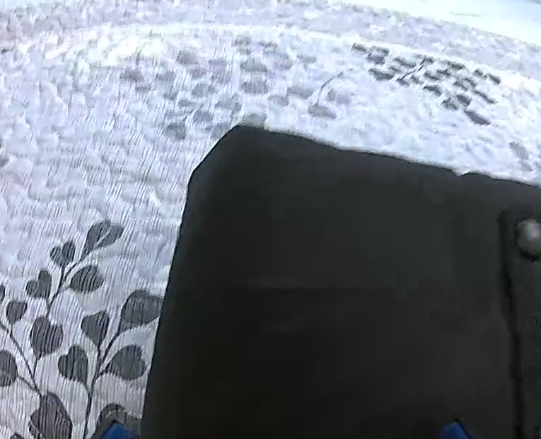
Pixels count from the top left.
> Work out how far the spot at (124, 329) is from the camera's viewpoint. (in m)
About 0.229 meters.
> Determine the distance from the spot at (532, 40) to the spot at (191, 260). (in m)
About 0.724 meters.
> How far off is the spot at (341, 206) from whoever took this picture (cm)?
About 18.6 centimeters.
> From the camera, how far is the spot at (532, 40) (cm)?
About 60.4 centimeters.
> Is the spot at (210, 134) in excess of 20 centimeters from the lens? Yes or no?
Yes.
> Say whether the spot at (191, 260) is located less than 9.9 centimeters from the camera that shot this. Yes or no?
No.
